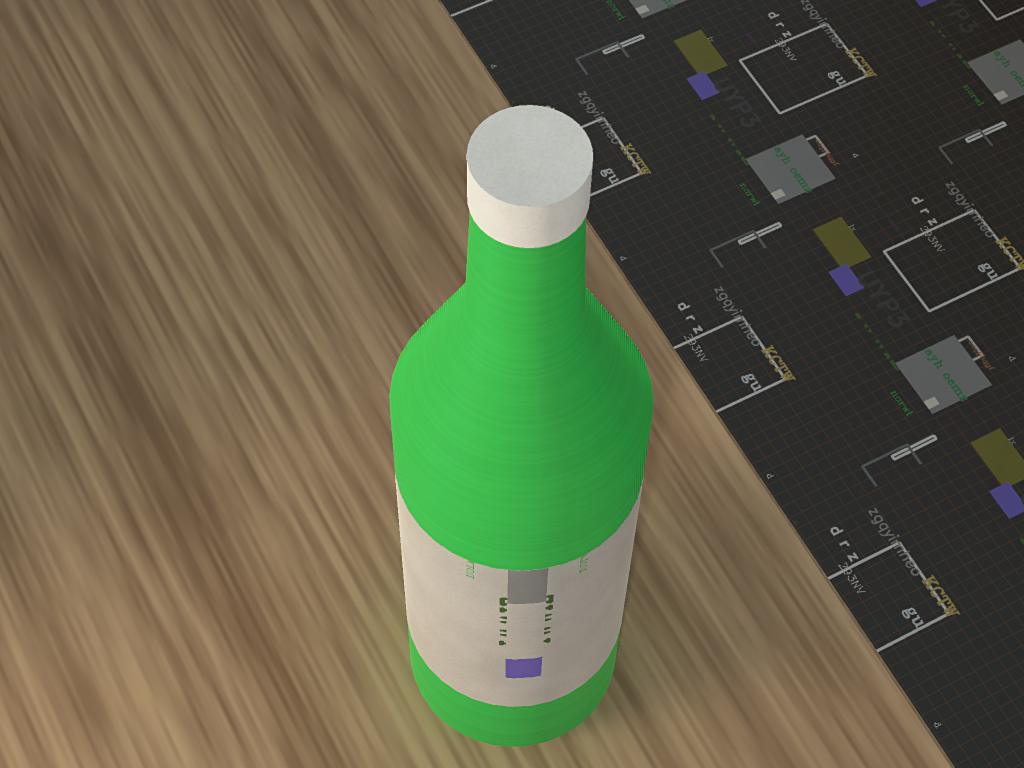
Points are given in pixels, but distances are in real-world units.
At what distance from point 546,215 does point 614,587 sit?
0.196m

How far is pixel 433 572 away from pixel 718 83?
132.1 cm

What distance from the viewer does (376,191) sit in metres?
0.827

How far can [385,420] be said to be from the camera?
0.772m

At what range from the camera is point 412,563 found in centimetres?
61.6

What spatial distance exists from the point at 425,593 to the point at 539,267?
0.573ft

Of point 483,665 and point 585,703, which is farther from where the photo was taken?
point 585,703

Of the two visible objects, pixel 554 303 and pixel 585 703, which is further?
pixel 585 703

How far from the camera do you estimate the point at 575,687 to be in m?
0.672

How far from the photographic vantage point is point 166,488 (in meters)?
0.755

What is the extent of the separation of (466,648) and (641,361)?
12.8cm

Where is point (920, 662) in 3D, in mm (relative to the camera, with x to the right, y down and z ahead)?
(326, 222, 1562)

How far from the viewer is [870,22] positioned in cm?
189.8

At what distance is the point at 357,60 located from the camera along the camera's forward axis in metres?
0.863

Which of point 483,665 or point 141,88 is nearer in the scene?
point 483,665

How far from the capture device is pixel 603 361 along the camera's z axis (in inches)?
20.83

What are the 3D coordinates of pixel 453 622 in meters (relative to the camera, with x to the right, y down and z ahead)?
(-0.019, 0.076, 0.622)
